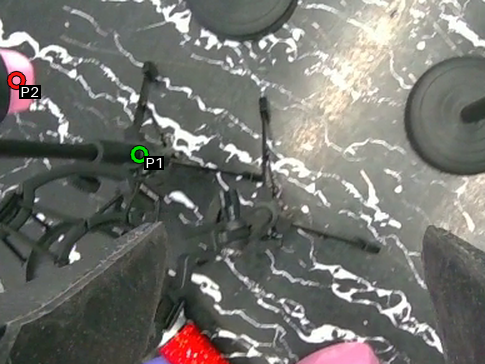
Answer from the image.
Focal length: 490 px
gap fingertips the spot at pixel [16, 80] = 0.101 m
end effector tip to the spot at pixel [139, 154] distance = 0.266 m
